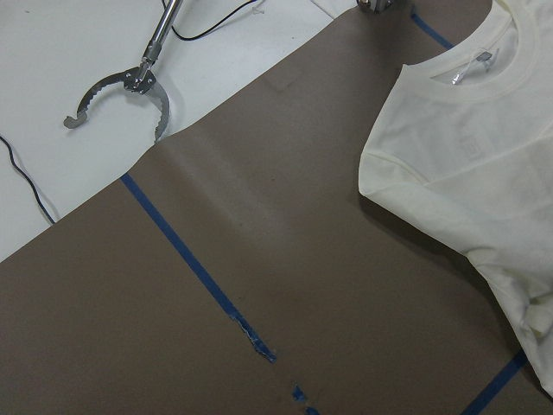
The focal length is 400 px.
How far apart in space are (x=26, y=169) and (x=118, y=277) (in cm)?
28.9

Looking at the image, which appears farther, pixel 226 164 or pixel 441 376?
pixel 226 164

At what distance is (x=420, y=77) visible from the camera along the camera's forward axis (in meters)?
0.470

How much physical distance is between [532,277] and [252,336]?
0.273 m

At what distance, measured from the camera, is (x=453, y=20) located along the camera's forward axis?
0.502 metres

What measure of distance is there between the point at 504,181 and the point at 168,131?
43.5 cm

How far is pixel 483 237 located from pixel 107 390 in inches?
15.17

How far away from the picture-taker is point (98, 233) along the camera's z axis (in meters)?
0.422

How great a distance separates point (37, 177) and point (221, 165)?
30.4 centimetres

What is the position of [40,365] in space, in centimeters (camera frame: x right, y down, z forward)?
(-22.4, 14.7, 37.8)

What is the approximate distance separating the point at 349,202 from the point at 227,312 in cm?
16.7

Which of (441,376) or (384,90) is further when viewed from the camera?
(384,90)

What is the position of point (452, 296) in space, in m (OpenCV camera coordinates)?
(0.167, 0.083, 0.383)

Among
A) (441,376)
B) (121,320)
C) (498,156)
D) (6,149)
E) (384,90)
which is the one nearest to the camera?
(441,376)

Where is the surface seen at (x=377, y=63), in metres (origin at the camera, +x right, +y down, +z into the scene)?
(0.120, -0.176, 0.483)

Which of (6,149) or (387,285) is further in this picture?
(6,149)

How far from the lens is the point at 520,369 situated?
0.358 metres

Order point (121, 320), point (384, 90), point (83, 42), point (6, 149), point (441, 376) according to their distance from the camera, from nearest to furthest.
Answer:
1. point (441, 376)
2. point (121, 320)
3. point (384, 90)
4. point (6, 149)
5. point (83, 42)

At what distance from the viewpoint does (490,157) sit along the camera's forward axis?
17.00 inches

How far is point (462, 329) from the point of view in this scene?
0.372m

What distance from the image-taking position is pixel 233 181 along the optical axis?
0.436 meters

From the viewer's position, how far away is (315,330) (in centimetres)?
37.8

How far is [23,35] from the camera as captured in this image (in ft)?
2.183
